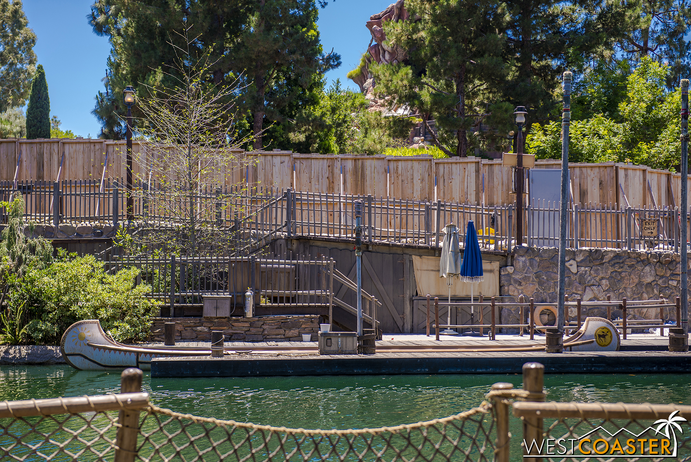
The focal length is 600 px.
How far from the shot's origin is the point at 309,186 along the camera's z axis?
66.0 feet

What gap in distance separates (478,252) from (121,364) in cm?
856

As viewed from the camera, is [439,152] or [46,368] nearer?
[46,368]

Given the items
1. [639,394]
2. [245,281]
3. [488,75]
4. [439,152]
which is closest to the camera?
[639,394]

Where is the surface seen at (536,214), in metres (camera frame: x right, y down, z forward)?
(5.94, -0.51, 18.70)

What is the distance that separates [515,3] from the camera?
2488cm

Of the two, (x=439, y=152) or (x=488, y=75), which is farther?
(x=439, y=152)

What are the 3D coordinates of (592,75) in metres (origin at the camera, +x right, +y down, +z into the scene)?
(11.31, -7.11, 27.55)

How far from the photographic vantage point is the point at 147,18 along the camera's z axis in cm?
2402

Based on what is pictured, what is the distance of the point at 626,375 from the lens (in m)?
11.2

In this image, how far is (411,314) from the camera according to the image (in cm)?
1669

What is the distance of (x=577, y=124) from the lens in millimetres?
24922

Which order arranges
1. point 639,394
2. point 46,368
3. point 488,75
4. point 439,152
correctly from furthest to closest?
1. point 439,152
2. point 488,75
3. point 46,368
4. point 639,394

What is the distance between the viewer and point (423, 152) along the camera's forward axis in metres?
27.5

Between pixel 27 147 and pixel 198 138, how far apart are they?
6.76 meters

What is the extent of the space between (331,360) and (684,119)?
28.4ft

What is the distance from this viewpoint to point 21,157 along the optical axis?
20.5 m

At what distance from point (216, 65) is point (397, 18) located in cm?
3198

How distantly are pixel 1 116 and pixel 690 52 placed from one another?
44479mm

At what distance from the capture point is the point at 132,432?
328 cm

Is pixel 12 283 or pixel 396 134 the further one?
pixel 396 134

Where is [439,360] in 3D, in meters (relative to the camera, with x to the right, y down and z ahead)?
(1.75, 2.42, 11.21)

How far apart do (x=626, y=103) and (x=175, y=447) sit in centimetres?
2663
